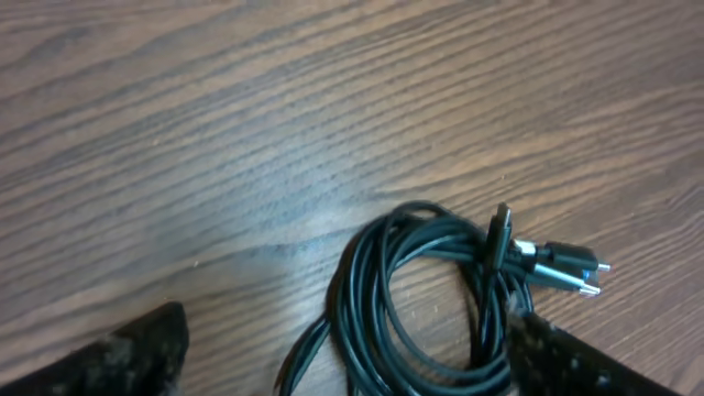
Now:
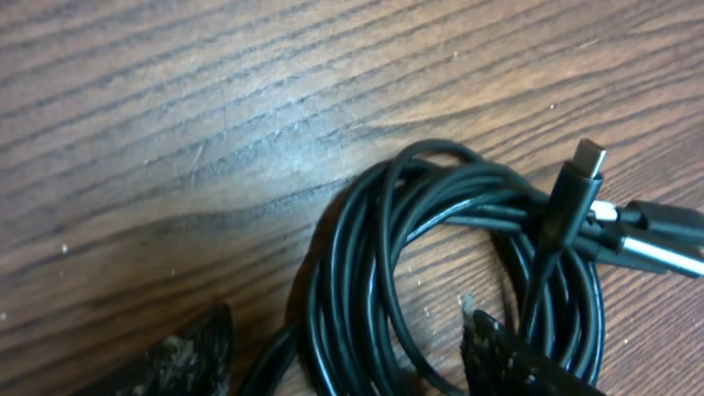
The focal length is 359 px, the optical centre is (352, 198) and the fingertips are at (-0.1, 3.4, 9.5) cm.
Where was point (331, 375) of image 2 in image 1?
[354, 349]
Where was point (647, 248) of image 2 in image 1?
[548, 270]
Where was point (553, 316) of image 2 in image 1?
[500, 319]
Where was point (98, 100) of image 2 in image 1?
[218, 178]
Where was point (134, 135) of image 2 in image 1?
[236, 198]
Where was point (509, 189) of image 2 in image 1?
[465, 233]
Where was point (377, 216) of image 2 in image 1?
[379, 249]
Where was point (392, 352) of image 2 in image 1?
[390, 339]
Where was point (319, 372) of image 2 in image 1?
[346, 346]
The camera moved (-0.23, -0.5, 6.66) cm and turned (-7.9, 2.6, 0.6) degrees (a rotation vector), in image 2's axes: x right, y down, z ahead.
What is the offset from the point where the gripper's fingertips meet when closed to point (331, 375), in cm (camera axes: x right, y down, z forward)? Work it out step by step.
In image 1: (354, 349)
Lens distortion: small
Corrected for the turn = (354, 349) rotated by (7.9, -2.6, -0.6) degrees = (339, 294)
Parallax in y = 294 - 375 = -81 px
Pixels from centre = 294 - 198 = 96 px
Depth = (focal length * move down - pixels from centre * move ahead) / parallax = (359 * (-0.5) - 96 * 6.66) / (-81) = (-179.5 - 639.36) / (-81) = -818.86 / (-81) = 10.1 cm
Right of the camera = (x - centre x) * depth / focal length = (331 - 352) * 10.1 / 359 = -0.6 cm
Down from the camera = (y - centre y) * depth / focal length = (375 - 198) * 10.1 / 359 = 5.0 cm
From the fingertips = (right, down, depth) - fingertips = (-0.6, 5.0, 10.1) - (-0.1, 3.4, 9.5) = (-0.5, 1.6, 0.6) cm
Is that point where the fingertips would close? maybe
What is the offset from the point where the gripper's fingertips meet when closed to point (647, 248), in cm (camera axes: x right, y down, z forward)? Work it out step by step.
In image 1: (548, 270)
Lens distortion: small
Corrected for the turn = (548, 270) rotated by (7.9, -2.6, -0.6) degrees = (525, 217)
Parallax in x = 525 - 647 = -122 px
Pixels from centre = 525 - 352 = 173 px
Depth = (focal length * move right - pixels from centre * move ahead) / parallax = (359 * (-0.23) - 173 * 6.66) / (-122) = (-82.57 - 1152.18) / (-122) = -1234.75 / (-122) = 10.1 cm
Right of the camera = (x - centre x) * depth / focal length = (647 - 352) * 10.1 / 359 = 8.3 cm
Down from the camera = (y - centre y) * depth / focal length = (248 - 198) * 10.1 / 359 = 1.4 cm
From the fingertips = (right, down, depth) - fingertips = (8.3, 1.4, 10.1) - (-0.1, 3.4, 9.5) = (8.4, -2.0, 0.6) cm
Is that point where the fingertips would close? no
